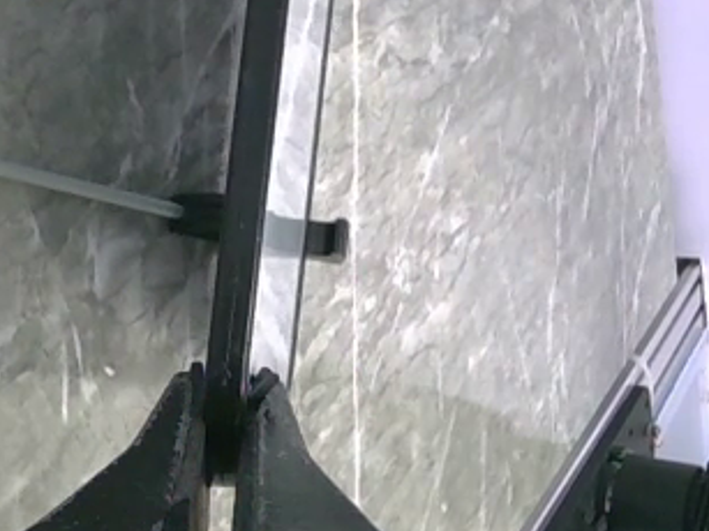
Which is the closer of the two, the surface at (680, 280) or the surface at (190, 190)?
the surface at (190, 190)
Which is the closer of the two, the surface at (5, 197) or the surface at (463, 273)?
the surface at (5, 197)
Which is the closer of the two, the surface at (504, 449) or the surface at (135, 308)?
the surface at (135, 308)
Estimate the camera's range to the surface at (58, 499).
26.9 cm
In the actual world, the surface at (680, 280) is how far from the surface at (504, 449)?
36.8 cm
